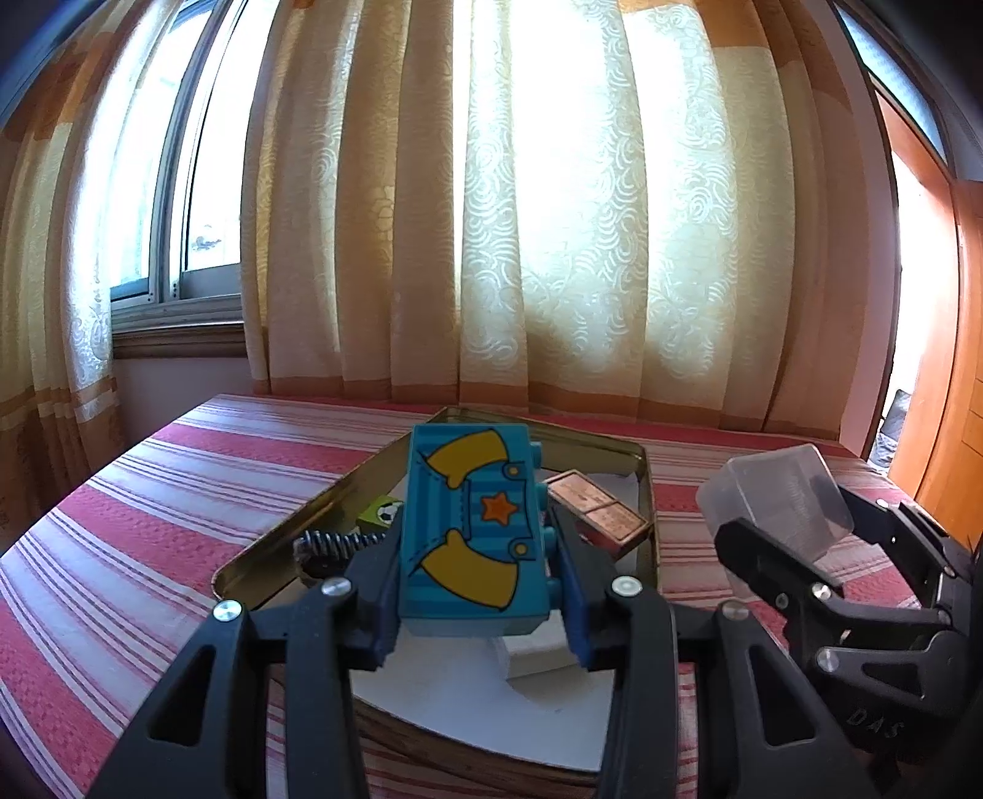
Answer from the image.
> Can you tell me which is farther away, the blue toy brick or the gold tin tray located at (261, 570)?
the gold tin tray
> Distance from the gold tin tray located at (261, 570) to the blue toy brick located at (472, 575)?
~14.1cm
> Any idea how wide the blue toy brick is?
~3.7cm
